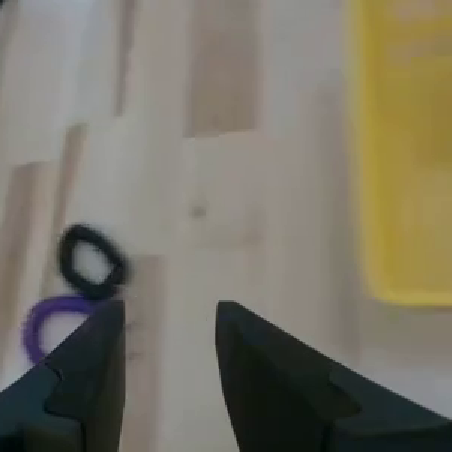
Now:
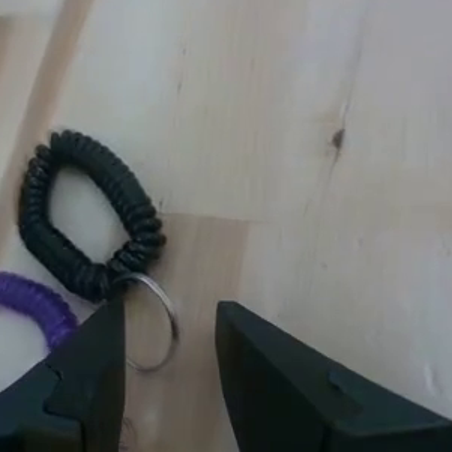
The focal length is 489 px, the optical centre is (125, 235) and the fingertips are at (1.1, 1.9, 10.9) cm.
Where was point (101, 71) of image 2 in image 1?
[88, 189]
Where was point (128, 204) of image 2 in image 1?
[110, 254]
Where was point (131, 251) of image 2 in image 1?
[113, 276]
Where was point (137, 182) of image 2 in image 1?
[112, 243]
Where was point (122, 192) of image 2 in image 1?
[106, 249]
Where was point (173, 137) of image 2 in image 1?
[126, 219]
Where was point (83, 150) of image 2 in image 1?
[84, 233]
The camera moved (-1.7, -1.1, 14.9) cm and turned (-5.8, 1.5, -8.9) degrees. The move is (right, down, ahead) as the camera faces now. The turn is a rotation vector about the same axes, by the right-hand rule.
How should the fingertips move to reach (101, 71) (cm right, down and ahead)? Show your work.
Same point in image 1: (88, 189)
Lens distortion: small
Corrected for the turn = (88, 189) rotated by (5.8, -1.5, 8.9) degrees = (86, 132)
Disparity in y = 132 - 71 = 61 px
Pixels from centre = 132 - 235 = -103 px
Depth = (focal length * move down - pixels from centre * move ahead) / disparity = (489 * (-1.1) - (-103) * 14.9) / 61 = (-537.9 - (-1534.7)) / 61 = 996.8 / 61 = 16.3 cm
Right of the camera = (x - centre x) * depth / focal length = (101 - 125) * 16.3 / 489 = -0.8 cm
Down from the camera = (y - centre y) * depth / focal length = (71 - 235) * 16.3 / 489 = -5.5 cm
Offset = (right, down, depth) - fingertips = (-0.8, -5.5, 16.3) - (1.1, 1.9, 10.9) = (-1.9, -7.4, 5.4) cm
If I closed now, would that point be between the fingertips? no
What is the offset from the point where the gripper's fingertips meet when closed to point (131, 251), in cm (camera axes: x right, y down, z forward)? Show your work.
Same point in image 1: (113, 276)
Lens distortion: small
Corrected for the turn = (113, 276) rotated by (5.8, -1.5, 8.9) degrees = (98, 223)
Disparity in x = 98 - 131 = -33 px
Pixels from centre = 98 - 125 = -27 px
Depth = (focal length * move right - pixels from centre * move ahead) / disparity = (489 * (-1.7) - (-27) * 14.9) / (-33) = (-831.3 - (-402.3)) / (-33) = -429 / (-33) = 13.0 cm
Right of the camera = (x - centre x) * depth / focal length = (131 - 125) * 13.0 / 489 = 0.2 cm
Down from the camera = (y - centre y) * depth / focal length = (251 - 235) * 13.0 / 489 = 0.4 cm
Offset = (right, down, depth) - fingertips = (0.2, 0.4, 13.0) - (1.1, 1.9, 10.9) = (-0.9, -1.5, 2.1) cm
If I closed now, would that point be between the fingertips? no
